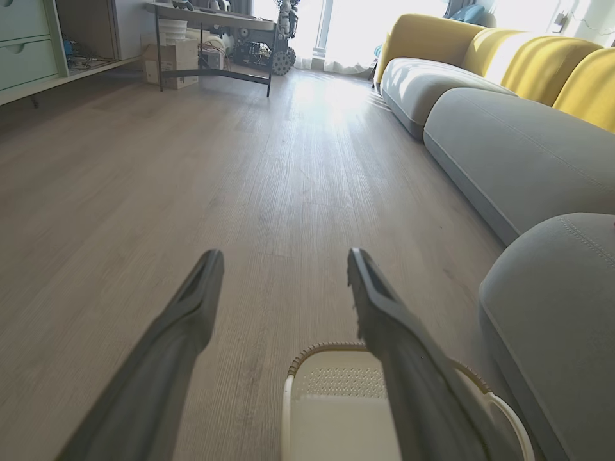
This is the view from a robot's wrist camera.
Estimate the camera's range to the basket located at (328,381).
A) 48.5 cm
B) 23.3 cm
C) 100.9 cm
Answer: A)
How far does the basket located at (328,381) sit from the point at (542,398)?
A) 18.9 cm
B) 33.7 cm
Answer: B)
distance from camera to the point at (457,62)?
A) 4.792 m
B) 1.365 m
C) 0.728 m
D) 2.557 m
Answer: D)
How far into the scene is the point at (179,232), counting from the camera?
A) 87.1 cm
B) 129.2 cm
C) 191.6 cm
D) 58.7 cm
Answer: A)
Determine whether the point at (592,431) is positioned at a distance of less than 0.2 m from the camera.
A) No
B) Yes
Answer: A)
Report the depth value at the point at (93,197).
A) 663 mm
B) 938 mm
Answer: B)
